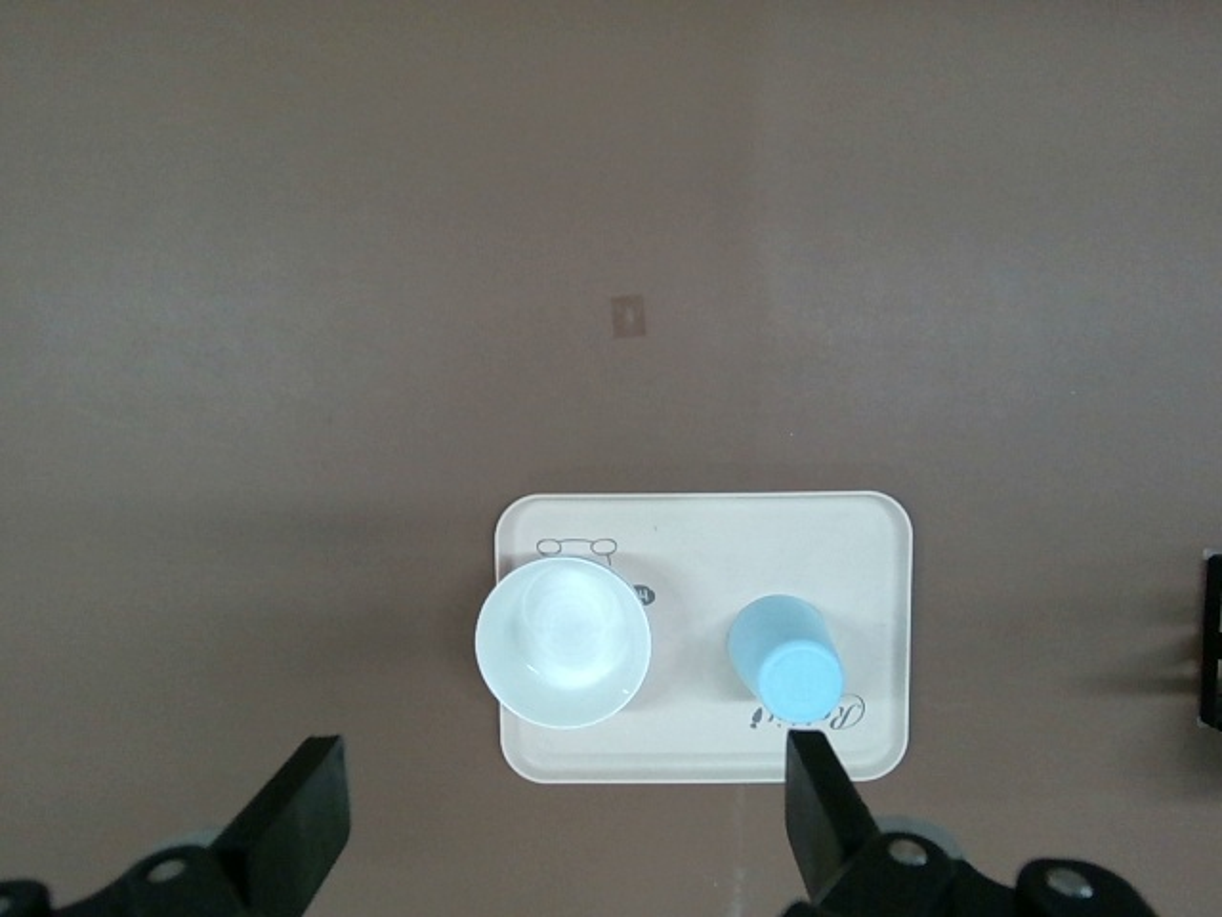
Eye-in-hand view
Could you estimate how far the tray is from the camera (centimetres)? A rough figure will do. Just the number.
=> 55
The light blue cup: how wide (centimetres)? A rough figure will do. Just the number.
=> 6
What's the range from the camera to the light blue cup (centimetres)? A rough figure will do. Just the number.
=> 47
